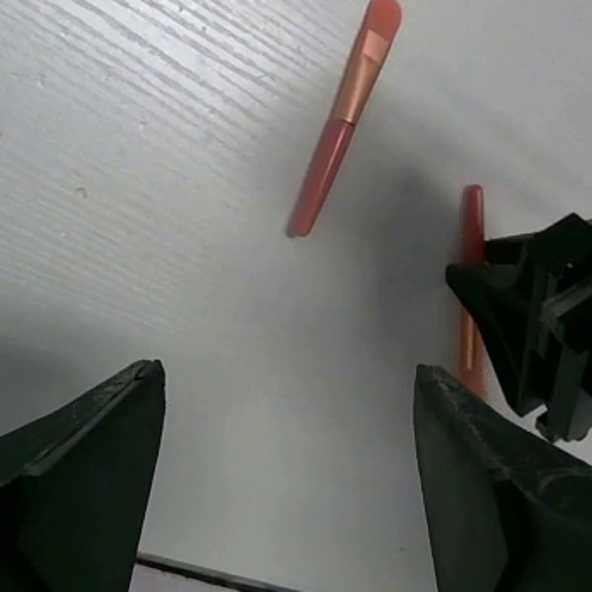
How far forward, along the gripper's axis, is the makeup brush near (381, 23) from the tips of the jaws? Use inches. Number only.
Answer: 7.3
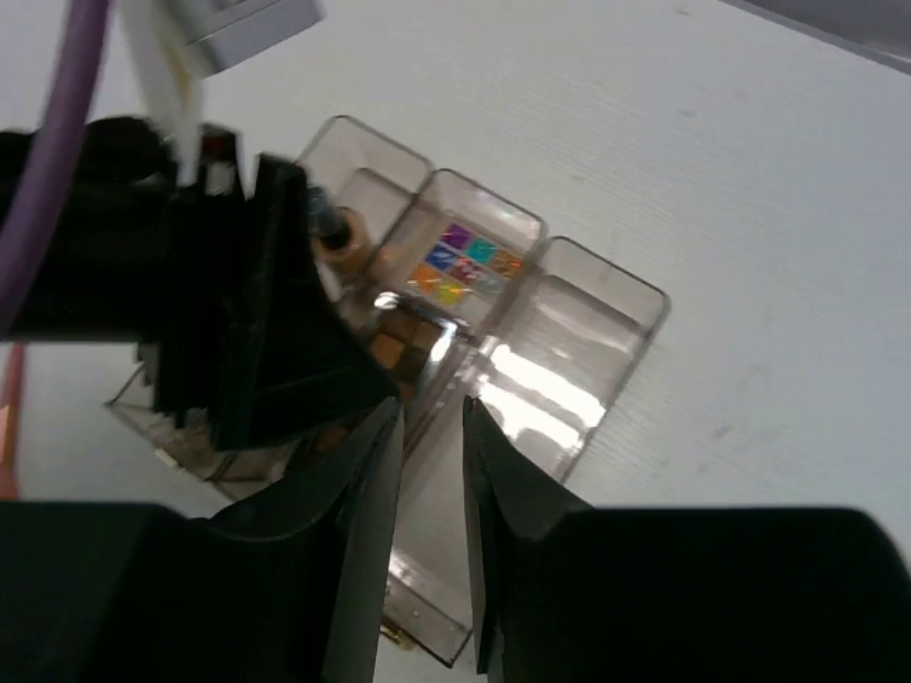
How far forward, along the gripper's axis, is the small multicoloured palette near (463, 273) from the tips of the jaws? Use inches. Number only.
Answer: 7.4
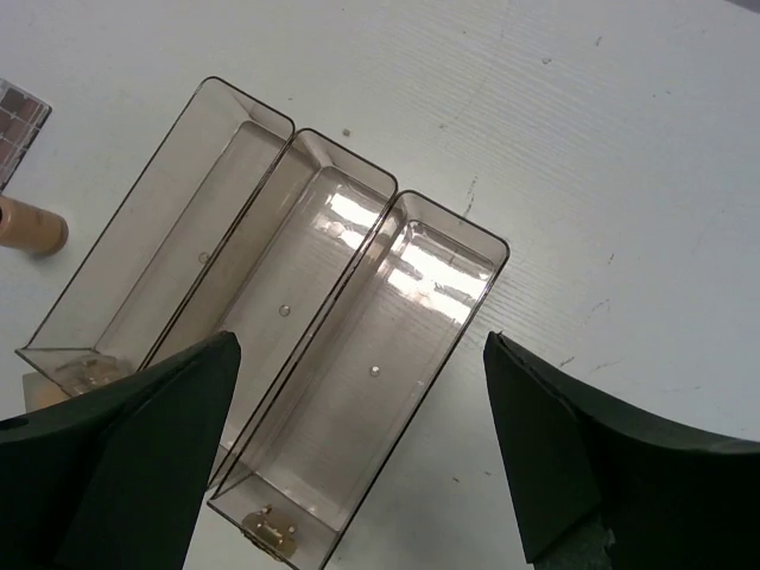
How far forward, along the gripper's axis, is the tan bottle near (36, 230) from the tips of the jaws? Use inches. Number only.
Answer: 6.9
